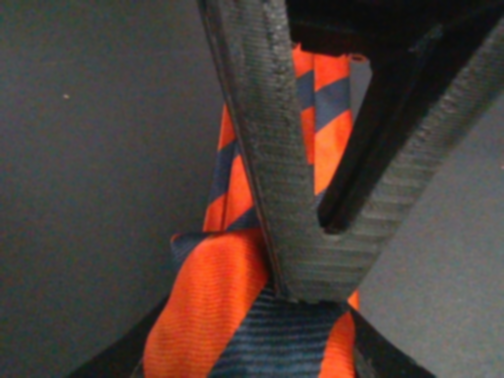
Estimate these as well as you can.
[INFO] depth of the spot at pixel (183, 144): 5.9 in
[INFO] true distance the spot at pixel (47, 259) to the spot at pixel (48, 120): 3.2 in
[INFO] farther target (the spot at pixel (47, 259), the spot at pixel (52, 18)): the spot at pixel (52, 18)
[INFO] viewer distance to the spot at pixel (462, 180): 5.1 in
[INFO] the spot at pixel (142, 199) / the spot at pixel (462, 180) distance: 5.4 in
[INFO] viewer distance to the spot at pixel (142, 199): 5.3 in
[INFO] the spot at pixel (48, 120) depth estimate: 6.4 in
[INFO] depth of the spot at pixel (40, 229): 5.1 in
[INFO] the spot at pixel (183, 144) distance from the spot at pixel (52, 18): 6.2 in
